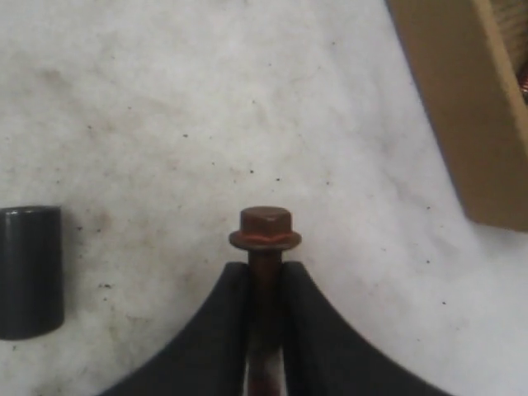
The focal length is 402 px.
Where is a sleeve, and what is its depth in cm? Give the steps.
Position in the image: (30, 271)
Endpoints: (32, 206), (32, 337)
Size in pixels = 337 - 206 = 131 px
Real size ~ 3.4 cm
Distance = focal length * real size / size in pixels = 402 * 3.4 / 131 = 10.4 cm
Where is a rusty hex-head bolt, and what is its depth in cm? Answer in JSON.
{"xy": [264, 233], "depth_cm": 10.7}
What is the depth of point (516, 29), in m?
0.172
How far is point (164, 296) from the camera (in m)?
0.132
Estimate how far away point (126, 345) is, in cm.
12.9
